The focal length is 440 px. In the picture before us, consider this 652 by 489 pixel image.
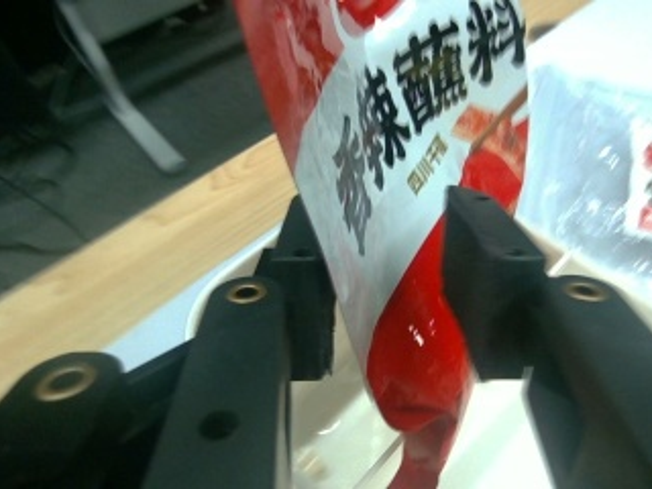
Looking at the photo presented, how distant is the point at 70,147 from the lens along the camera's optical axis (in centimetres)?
141.4

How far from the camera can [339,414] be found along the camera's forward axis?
0.198 meters

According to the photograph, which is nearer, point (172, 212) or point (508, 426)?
point (508, 426)

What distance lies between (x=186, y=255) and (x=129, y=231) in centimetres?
5.5

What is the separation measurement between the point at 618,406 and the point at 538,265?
0.104 ft

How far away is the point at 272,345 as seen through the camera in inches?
2.58

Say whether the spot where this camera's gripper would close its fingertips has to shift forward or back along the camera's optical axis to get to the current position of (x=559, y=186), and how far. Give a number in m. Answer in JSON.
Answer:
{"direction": "forward", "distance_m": 0.143}

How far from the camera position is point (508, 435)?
7.24 inches

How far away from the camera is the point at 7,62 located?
127.8 centimetres

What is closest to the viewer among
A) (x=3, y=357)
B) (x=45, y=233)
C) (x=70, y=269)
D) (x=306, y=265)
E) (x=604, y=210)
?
(x=306, y=265)

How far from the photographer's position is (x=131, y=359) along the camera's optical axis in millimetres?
237

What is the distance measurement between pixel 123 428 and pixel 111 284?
9.97 inches

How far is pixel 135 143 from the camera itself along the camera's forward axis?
138.9cm

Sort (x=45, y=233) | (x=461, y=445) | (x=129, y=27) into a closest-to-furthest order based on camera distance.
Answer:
1. (x=461, y=445)
2. (x=45, y=233)
3. (x=129, y=27)

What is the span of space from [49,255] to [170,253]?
101.7 cm

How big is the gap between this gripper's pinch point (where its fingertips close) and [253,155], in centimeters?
26.6

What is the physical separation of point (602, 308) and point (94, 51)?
1602mm

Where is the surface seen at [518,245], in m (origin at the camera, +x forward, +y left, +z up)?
(0.082, -0.037, 0.000)

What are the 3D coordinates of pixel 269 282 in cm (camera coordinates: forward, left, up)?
(8.0, 1.0, -0.7)

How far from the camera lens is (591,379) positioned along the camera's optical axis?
0.182ft

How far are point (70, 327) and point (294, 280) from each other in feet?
0.807

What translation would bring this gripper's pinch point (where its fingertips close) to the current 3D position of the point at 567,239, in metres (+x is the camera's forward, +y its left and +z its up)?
(0.117, -0.114, -0.002)

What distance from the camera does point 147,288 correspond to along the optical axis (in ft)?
0.934

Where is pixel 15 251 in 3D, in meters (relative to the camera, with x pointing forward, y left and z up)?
(1.162, 0.769, -0.018)

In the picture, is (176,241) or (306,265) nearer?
(306,265)

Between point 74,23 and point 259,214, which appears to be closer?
point 259,214

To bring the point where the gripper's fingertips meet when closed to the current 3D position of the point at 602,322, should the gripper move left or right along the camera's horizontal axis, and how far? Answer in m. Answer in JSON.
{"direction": "right", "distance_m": 0.028}
